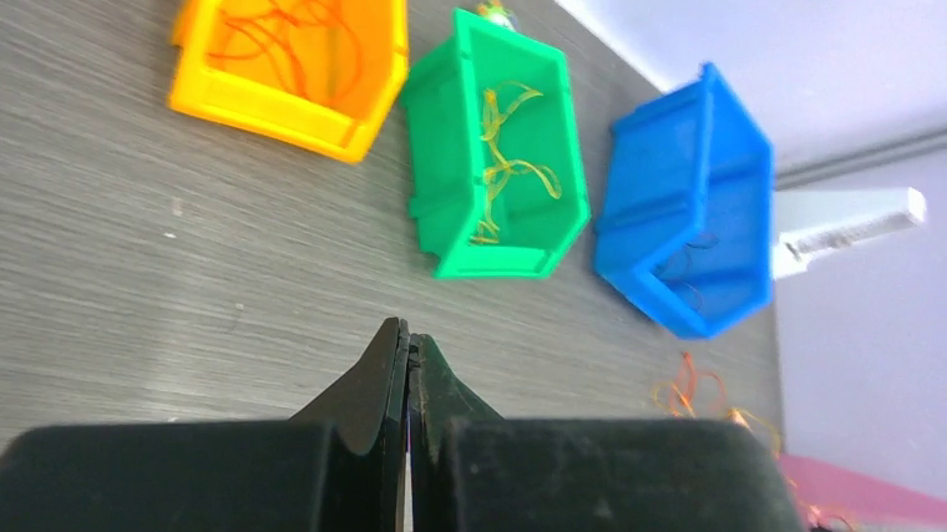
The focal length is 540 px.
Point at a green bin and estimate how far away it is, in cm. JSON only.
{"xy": [490, 59], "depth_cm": 41.5}
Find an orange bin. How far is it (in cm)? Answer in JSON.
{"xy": [292, 38], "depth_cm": 37.0}
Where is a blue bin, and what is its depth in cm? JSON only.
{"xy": [684, 222], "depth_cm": 47.1}
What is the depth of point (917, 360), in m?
0.723
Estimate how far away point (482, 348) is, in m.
0.437
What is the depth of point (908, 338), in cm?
73.6
